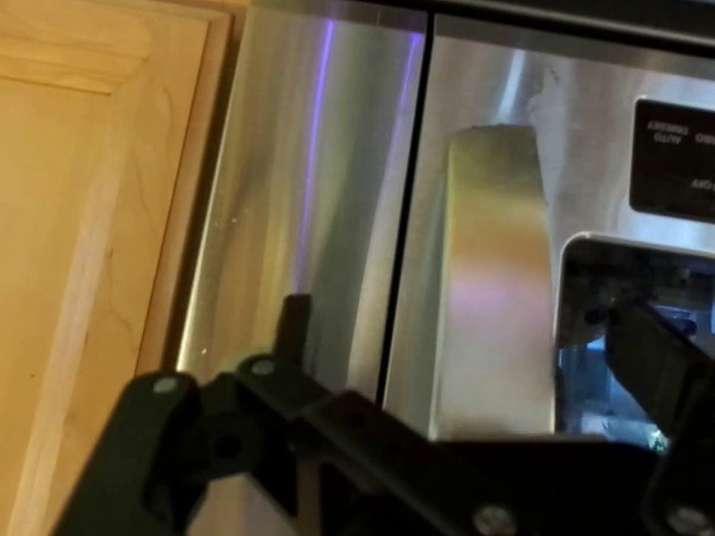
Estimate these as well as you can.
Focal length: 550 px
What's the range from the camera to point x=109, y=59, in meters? 0.298 meters.
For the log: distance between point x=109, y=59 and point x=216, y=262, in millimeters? 168 millimeters.
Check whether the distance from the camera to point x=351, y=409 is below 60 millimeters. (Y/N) N.
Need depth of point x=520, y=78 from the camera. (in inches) 8.5 inches.
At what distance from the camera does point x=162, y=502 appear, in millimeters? 83 millimeters.
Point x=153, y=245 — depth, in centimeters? 28.1 centimeters.
